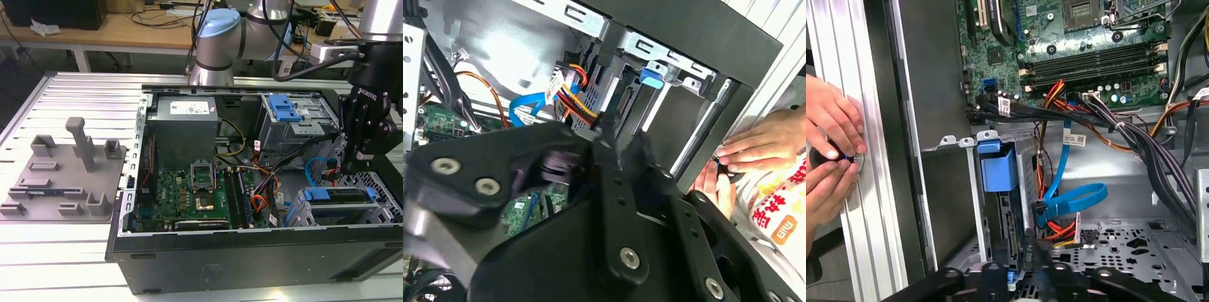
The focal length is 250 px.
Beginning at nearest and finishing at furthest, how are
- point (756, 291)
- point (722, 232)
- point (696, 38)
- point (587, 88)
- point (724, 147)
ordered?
point (756, 291) → point (722, 232) → point (696, 38) → point (587, 88) → point (724, 147)

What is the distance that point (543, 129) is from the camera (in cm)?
10.4

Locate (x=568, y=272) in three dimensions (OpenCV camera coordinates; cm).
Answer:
(-0.8, 3.0, 6.0)

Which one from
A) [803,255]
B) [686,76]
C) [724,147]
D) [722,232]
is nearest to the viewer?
[722,232]

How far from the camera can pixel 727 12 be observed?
156 millimetres

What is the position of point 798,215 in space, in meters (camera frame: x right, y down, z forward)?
(0.462, 0.154, 0.584)

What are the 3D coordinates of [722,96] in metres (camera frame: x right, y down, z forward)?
(0.094, -0.043, 0.196)

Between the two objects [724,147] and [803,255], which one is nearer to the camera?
[724,147]

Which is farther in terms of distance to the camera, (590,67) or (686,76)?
(590,67)

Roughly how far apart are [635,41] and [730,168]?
366 mm

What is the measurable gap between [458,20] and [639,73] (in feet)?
0.526

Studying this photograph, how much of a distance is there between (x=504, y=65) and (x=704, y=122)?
9.04 inches

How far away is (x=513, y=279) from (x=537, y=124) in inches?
2.58

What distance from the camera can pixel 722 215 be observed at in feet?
0.365

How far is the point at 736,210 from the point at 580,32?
2.263 ft

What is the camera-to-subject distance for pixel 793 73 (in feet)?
1.429

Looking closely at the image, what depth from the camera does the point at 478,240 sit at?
0.206ft

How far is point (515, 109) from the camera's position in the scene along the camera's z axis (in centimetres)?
26.5

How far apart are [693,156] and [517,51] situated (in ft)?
0.737

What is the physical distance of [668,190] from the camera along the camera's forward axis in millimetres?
120

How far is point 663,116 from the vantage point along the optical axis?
277 millimetres

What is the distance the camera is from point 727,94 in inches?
7.67

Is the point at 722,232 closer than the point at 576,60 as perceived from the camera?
Yes
